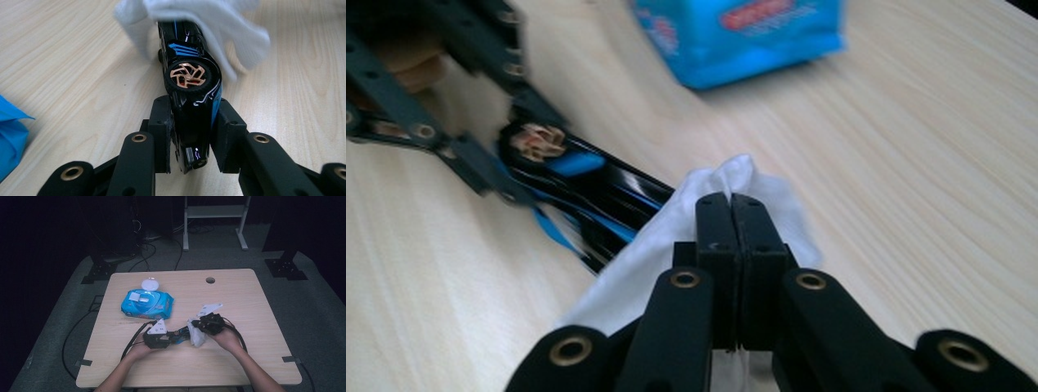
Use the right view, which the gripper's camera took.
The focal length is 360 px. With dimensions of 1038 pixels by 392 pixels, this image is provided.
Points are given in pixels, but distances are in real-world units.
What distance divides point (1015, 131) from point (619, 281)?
290 millimetres

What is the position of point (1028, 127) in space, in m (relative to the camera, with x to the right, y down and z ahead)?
(0.237, -0.047, 0.248)

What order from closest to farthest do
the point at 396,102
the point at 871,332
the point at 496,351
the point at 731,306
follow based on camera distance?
1. the point at 871,332
2. the point at 731,306
3. the point at 396,102
4. the point at 496,351

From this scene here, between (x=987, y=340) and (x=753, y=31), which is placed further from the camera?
(x=753, y=31)

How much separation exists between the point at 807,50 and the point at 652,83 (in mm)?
105

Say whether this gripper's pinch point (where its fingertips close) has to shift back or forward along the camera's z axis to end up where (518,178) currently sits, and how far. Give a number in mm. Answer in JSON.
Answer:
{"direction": "forward", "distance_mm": 27}

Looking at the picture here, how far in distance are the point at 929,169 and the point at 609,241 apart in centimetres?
20.1

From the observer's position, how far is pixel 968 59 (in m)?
0.281

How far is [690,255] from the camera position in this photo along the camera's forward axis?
83 mm

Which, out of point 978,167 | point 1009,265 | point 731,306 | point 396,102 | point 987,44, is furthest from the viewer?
point 987,44

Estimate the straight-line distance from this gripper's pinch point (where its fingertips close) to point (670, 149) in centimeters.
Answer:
11.1

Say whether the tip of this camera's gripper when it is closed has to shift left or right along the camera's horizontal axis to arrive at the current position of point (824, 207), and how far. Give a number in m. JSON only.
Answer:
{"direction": "right", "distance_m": 0.067}

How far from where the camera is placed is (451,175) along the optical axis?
19.5 centimetres

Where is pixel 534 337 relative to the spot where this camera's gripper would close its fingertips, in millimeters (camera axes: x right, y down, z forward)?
(-79, 57, 46)

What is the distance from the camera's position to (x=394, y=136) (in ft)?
0.433

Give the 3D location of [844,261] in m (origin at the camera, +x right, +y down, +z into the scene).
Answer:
(0.081, 0.035, 0.187)

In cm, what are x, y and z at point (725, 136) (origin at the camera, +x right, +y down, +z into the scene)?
(2.1, -3.7, 22.3)

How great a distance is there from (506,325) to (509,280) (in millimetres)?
21

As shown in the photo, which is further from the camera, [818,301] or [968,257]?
[968,257]

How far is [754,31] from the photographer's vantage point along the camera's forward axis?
214 millimetres

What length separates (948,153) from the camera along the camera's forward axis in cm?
23.0

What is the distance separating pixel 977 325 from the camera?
0.175m

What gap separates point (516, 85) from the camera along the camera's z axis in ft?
0.485

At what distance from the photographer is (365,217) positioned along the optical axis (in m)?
0.179

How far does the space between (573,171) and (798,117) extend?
157mm

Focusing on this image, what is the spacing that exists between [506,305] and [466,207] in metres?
0.059

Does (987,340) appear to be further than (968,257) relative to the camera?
No
